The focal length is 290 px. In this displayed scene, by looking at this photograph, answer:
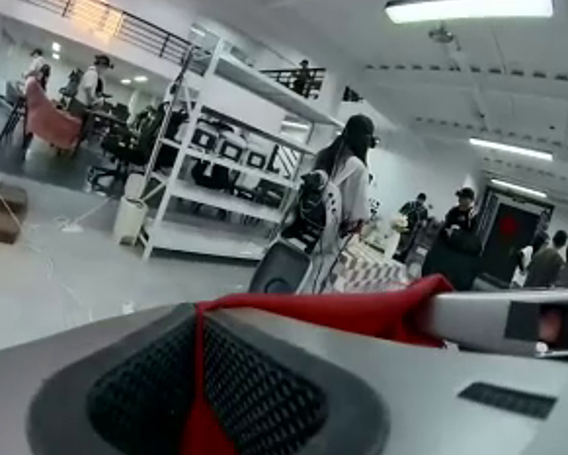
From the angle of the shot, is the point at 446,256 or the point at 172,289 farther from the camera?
the point at 446,256

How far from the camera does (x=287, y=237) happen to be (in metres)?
1.769

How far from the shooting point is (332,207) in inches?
64.14

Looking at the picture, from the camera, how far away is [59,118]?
2.239m

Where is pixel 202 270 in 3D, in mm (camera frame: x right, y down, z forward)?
(-712, 400, 2577)

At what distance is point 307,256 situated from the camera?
5.612 feet

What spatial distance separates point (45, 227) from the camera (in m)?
1.837

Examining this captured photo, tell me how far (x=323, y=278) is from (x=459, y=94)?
3.369 m

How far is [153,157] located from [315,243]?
1.713 metres

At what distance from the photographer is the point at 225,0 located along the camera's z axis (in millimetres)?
2361

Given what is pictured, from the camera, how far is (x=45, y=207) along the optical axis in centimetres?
197.1

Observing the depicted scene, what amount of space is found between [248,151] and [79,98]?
8.163 ft

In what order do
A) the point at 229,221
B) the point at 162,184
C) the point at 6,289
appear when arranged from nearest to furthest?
1. the point at 6,289
2. the point at 162,184
3. the point at 229,221

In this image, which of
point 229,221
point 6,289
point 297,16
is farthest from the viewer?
point 229,221

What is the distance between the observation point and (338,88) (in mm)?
3740

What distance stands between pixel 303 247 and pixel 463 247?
1647mm

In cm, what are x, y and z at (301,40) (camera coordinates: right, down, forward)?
(31.1, -212.8, 303.4)

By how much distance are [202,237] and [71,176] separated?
148.1 centimetres

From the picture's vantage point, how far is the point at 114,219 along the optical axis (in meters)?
2.484

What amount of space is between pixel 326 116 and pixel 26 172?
10.195 feet

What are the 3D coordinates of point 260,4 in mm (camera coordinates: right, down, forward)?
(-112, -2267, 2512)

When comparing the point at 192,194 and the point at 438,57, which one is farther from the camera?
the point at 438,57

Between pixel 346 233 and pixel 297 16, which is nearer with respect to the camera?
pixel 346 233
